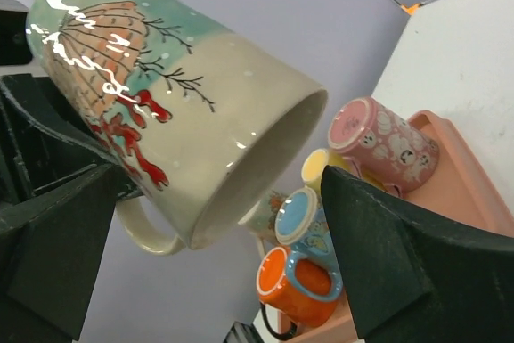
Which is it for the pink tray at <459, 191> to reach the cream mug at <202, 115>: farther from the camera, or closer to it?
Answer: closer
Which way, closer to the camera or farther from it, must the cream mug at <202, 115> be carried to arrive at the blue mug at <301, 226>?
Answer: farther
To reach the orange mug at <275, 291>, does the pink mug at <376, 140> need to go left or right, judging by the image?
Answer: left
If the robot picked up the pink tray at <459, 191> and carried it over to the cream mug at <202, 115>, would it move up or down in the image?
Answer: up
Tell me if the blue mug at <301, 226> is on the right or left side of the gripper as shown in the photo.
Answer: right
